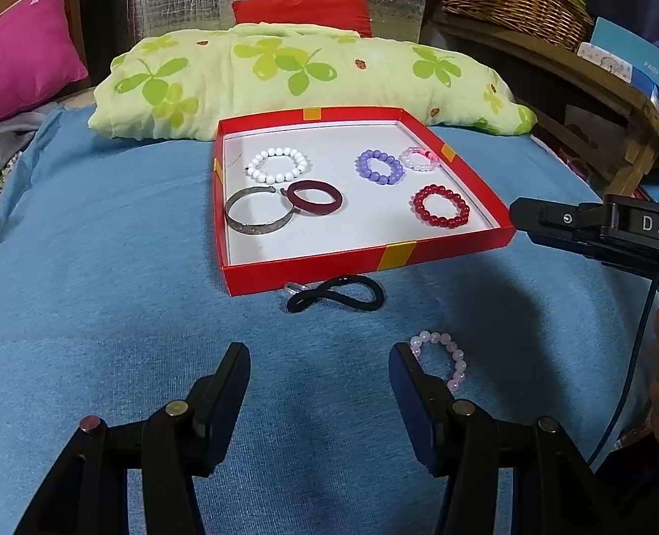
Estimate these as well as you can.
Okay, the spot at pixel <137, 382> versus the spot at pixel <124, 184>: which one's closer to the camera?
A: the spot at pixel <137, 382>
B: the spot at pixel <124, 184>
A
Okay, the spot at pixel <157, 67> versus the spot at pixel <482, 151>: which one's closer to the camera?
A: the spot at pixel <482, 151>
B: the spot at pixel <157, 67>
B
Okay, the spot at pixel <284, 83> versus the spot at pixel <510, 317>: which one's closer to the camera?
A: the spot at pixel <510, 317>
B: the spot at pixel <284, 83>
A
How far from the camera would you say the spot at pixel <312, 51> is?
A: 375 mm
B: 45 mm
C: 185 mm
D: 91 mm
A
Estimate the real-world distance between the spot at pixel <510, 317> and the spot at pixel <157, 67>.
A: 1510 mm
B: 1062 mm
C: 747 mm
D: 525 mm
D
